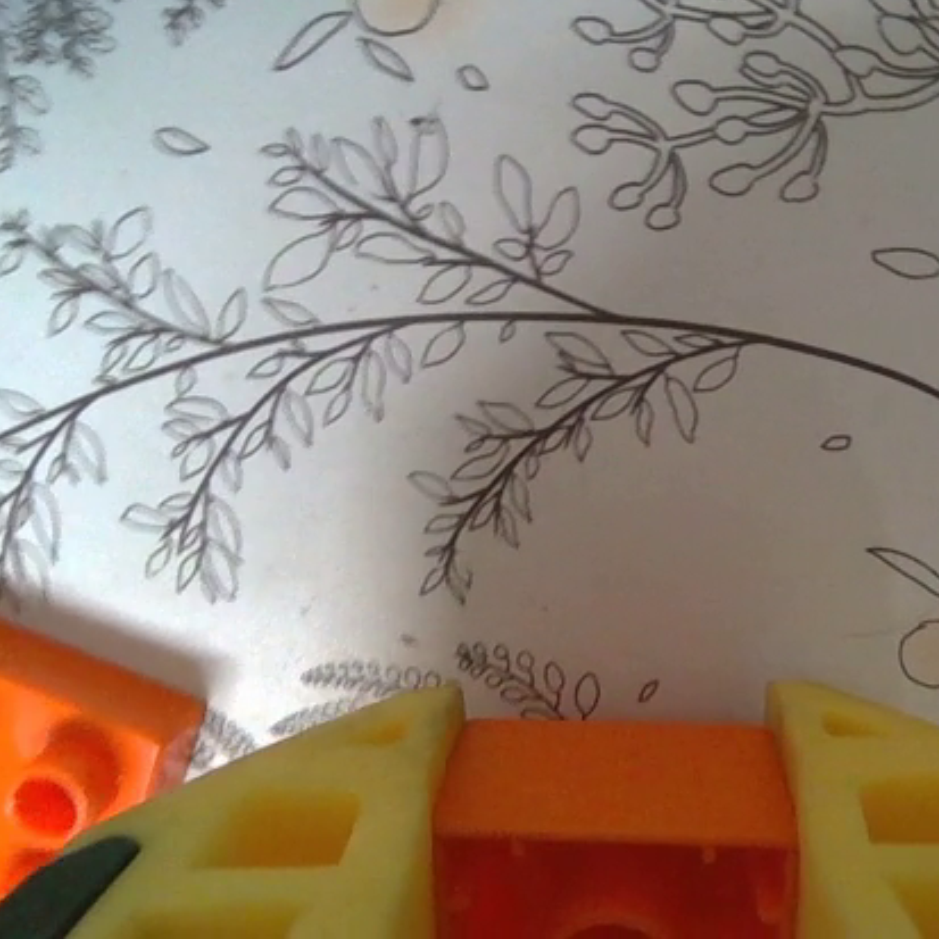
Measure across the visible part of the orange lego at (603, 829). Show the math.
Physical size ≈ 2.6 cm
Edges: (435, 829), (796, 829)
Size in the image = 796 - 435 = 361 px
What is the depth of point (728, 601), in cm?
9.6
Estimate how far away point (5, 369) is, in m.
0.099
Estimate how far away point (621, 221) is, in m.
0.091
